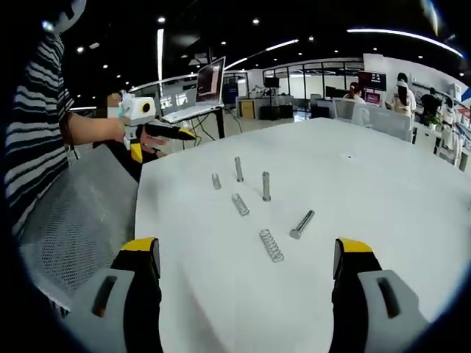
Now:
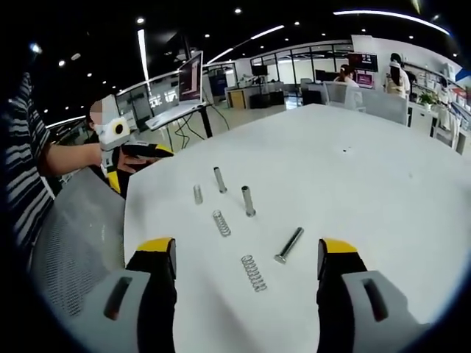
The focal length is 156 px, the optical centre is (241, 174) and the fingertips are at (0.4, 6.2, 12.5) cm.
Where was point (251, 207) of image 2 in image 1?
[267, 193]
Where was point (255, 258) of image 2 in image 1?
[272, 233]
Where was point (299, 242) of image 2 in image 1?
[311, 221]
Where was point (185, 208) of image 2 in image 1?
[204, 191]
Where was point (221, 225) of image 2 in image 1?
[240, 206]
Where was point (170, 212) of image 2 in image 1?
[188, 195]
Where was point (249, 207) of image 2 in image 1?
[266, 192]
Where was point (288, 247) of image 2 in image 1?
[302, 225]
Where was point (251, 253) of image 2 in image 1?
[268, 228]
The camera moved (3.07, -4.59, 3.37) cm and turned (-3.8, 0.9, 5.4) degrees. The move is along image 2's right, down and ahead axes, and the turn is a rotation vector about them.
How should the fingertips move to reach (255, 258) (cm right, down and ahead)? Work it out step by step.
In image 1: (272, 233)
Lens distortion: too large to triangulate
Depth: about 19.1 cm
Right of the camera: about 2.0 cm
Down from the camera: about 11.5 cm
From the fingertips = (right, down, depth) - fingertips = (2.0, 11.5, 19.1) - (0.4, 6.2, 12.5) = (1.6, 5.3, 6.6) cm
If I closed now, would that point be between the fingertips? no
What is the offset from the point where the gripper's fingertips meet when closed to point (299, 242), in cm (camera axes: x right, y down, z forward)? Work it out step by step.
In image 1: (311, 221)
Lens distortion: too large to triangulate
Depth: about 19.6 cm
Right of the camera: about 8.3 cm
Down from the camera: about 9.7 cm
From the fingertips = (right, down, depth) - fingertips = (8.3, 9.7, 19.6) - (0.4, 6.2, 12.5) = (7.9, 3.5, 7.1) cm
If I closed now, would that point be between the fingertips? no
